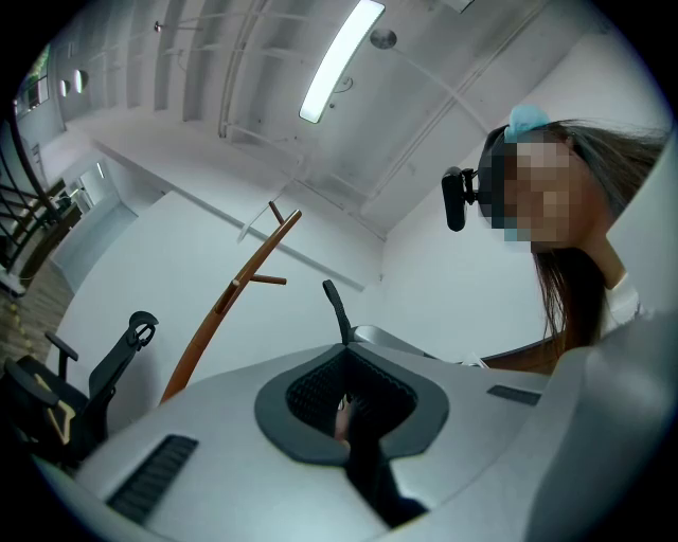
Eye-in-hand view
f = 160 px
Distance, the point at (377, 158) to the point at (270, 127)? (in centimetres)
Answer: 135.5 cm
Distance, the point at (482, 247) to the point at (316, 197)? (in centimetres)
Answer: 166.6 cm
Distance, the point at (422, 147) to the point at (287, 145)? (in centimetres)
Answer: 147.9 cm
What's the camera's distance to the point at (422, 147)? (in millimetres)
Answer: 1203 mm
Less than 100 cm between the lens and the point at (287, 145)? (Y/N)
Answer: N
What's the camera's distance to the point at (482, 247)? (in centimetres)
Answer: 78.5 cm
